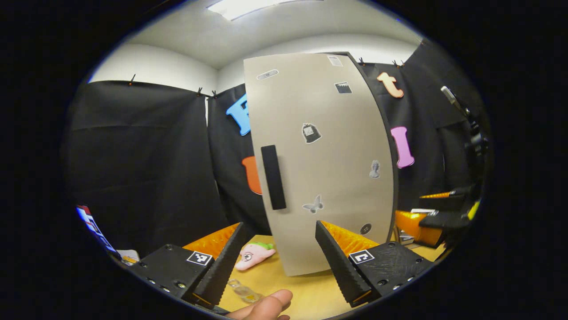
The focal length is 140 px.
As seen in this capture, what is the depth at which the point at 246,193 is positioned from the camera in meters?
0.899

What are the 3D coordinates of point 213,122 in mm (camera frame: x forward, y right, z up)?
(983, -550, 342)

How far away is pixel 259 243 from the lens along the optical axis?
22.87 inches

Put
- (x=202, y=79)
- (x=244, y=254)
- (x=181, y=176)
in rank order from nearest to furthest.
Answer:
(x=244, y=254) → (x=181, y=176) → (x=202, y=79)

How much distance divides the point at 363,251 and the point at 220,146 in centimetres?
104.8

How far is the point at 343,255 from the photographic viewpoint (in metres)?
0.074

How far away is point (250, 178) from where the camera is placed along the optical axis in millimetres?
886

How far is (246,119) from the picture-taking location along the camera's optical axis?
93.0 centimetres

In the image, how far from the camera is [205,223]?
78.0cm

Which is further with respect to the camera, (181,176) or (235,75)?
(235,75)

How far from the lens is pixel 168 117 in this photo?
0.671m

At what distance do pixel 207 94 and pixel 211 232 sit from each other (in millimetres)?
1317

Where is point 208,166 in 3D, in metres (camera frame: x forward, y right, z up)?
(0.912, -0.530, -0.046)

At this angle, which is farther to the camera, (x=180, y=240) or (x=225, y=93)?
(x=225, y=93)

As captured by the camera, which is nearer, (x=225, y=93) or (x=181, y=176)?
(x=181, y=176)

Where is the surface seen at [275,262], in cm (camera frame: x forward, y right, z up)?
(54.8, -3.8, -58.0)

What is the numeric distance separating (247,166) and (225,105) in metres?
0.601

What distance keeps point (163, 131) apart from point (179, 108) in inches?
9.55

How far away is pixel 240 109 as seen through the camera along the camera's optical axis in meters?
0.947

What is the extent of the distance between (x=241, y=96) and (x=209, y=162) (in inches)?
23.88

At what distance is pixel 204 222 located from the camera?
78.1 cm

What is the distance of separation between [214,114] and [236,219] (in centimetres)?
94.1

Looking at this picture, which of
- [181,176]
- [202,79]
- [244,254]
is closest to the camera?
[244,254]
